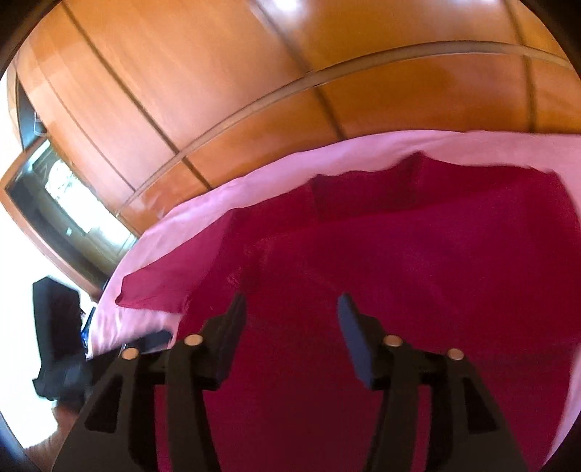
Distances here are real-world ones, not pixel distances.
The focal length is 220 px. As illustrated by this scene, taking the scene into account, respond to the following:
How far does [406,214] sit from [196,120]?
485 millimetres

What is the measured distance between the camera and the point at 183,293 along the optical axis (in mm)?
299

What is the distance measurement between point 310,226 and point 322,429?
0.195 m

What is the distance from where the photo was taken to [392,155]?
0.889 feet

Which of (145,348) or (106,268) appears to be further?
(106,268)

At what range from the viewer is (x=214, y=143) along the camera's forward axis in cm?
48.4

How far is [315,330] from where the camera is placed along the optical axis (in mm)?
166

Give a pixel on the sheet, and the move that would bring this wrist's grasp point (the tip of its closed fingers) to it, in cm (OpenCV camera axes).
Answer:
[261,182], offset (-5.3, -14.3, 28.1)

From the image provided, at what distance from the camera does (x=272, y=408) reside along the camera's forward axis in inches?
5.26

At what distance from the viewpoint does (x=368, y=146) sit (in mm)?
318

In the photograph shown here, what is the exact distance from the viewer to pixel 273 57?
0.293 meters

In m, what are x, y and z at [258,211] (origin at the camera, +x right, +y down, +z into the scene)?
(-0.043, -0.040, 0.314)

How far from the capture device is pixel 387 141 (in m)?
0.301

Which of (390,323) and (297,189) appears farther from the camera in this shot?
(297,189)

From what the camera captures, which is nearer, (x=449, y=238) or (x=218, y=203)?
(x=449, y=238)

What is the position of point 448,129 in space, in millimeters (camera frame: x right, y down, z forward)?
(277, -191, 279)

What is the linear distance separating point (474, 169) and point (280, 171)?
0.319 m

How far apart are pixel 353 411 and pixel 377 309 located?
3.03 inches
